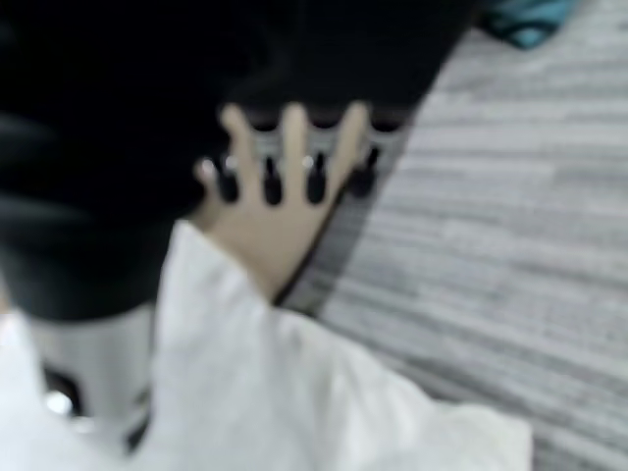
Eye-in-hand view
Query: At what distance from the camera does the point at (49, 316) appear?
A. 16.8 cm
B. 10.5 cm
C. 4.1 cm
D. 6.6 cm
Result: D
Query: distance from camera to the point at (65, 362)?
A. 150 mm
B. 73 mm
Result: B
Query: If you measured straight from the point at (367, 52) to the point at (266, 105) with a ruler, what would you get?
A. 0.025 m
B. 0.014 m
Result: A
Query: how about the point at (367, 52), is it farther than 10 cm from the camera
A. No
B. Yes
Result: A
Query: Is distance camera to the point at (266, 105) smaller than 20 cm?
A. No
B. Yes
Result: B
